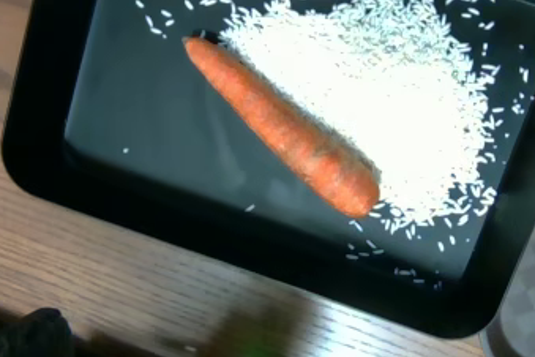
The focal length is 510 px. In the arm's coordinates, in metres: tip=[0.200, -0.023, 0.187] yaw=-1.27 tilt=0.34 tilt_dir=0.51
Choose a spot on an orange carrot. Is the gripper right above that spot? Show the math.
Orange carrot: pixel (325, 165)
Going straight down, the gripper lands at: (332, 176)
Offset right in the image ≈ -0.003 m
Offset up in the image ≈ 0.006 m
Image right, in the arm's axes = (cos(yaw), sin(yaw)) = (cos(-1.27), sin(-1.27)) = (0.296, -0.955)
Image up, in the arm's axes = (-sin(yaw), cos(yaw)) = (0.955, 0.296)
Move = offset right · image right + offset up · image up = -0.003 · (0.296, -0.955) + 0.006 · (0.955, 0.296) = (0.005, 0.005) m
New position = tip + move = (0.200, -0.023) + (0.005, 0.005) = (0.205, -0.018) m
Length of the move = √(0.005² + 0.005²) = 0.007 m
Lined up (within 0.02 m)? 0.007 < 0.02, so yes
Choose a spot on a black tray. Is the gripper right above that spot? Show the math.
Black tray: pixel (114, 149)
Going straight down, the gripper lands at: (332, 176)
Offset right in the image ≈ -0.130 m
Offset up in the image ≈ 0.010 m
Image right, in the arm's axes = (cos(yaw), sin(yaw)) = (cos(-1.27), sin(-1.27)) = (0.296, -0.955)
Image up, in the arm's axes = (-sin(yaw), cos(yaw)) = (0.955, 0.296)
Move = offset right · image right + offset up · image up = -0.130 · (0.296, -0.955) + 0.010 · (0.955, 0.296) = (-0.029, 0.127) m
New position = tip + move = (0.200, -0.023) + (-0.029, 0.127) = (0.171, 0.104) m
Length of the move = √((-0.029)² + 0.127²) = 0.130 m
Lined up (within 0.02 m)? 0.130 ≥ 0.02, so no
